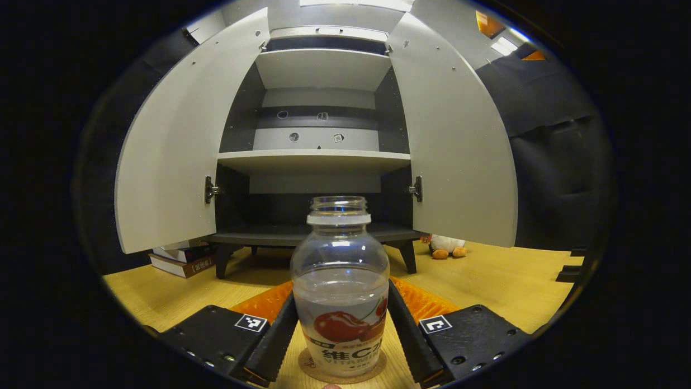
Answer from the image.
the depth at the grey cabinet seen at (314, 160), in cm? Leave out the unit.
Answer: 39.5
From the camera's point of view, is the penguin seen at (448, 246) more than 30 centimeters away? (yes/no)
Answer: yes
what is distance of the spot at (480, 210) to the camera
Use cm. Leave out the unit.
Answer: 20.3
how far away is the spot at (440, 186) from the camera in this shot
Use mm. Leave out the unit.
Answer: 294
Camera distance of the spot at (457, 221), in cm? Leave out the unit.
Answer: 25.2
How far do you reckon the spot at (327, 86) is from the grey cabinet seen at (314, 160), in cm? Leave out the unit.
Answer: 47.6
